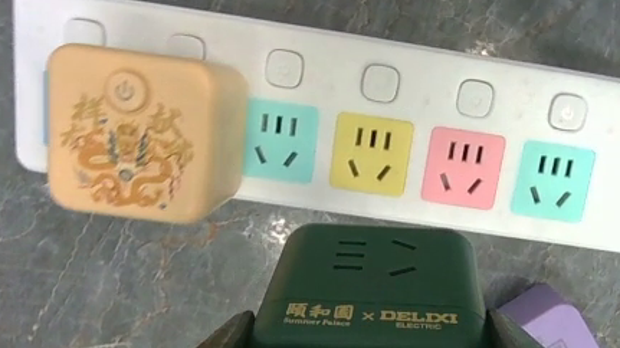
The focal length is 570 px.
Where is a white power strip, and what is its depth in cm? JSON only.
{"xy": [374, 128], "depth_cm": 24.8}
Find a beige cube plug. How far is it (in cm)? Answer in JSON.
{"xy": [147, 128], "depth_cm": 18.8}
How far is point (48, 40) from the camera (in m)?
0.234
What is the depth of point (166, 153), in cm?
19.1
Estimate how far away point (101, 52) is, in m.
0.182
